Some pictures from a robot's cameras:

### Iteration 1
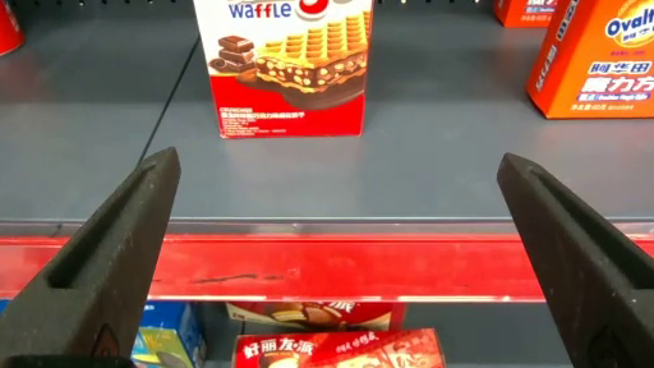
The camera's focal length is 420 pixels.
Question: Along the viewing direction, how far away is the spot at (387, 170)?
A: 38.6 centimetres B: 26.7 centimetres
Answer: B


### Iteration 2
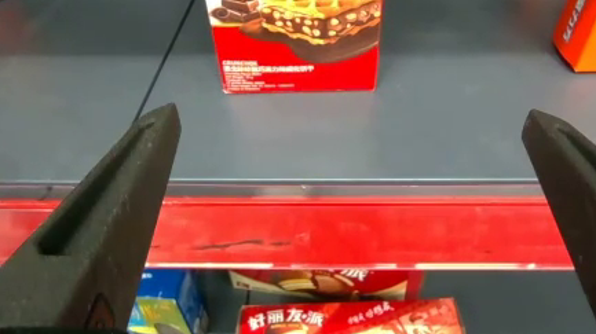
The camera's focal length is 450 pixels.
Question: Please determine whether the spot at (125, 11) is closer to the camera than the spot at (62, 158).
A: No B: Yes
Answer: A

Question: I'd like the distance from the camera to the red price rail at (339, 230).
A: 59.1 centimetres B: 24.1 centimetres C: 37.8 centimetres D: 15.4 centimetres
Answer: B

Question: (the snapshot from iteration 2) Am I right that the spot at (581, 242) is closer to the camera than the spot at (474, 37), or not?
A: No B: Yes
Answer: B

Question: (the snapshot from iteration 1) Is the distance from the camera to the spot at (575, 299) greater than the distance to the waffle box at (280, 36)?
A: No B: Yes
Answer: A

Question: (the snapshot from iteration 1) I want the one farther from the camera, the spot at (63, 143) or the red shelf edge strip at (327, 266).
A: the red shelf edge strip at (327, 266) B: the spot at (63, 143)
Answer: B

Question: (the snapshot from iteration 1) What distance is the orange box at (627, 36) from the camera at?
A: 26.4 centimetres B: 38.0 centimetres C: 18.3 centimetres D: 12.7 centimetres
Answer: A

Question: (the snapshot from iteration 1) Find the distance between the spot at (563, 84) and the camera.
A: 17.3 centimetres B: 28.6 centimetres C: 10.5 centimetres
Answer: B

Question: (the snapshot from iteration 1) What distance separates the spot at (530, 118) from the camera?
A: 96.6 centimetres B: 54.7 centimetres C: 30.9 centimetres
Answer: C

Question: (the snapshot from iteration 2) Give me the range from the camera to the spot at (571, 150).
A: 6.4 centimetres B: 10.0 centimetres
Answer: B

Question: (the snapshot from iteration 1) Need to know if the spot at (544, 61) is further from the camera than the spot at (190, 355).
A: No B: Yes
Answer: A

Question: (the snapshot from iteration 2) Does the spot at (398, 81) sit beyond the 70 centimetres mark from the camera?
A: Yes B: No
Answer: B

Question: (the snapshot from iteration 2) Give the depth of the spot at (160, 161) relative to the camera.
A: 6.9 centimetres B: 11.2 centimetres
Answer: B

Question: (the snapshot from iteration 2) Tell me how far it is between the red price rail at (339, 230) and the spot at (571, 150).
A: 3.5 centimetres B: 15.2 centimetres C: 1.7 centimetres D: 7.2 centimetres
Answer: B

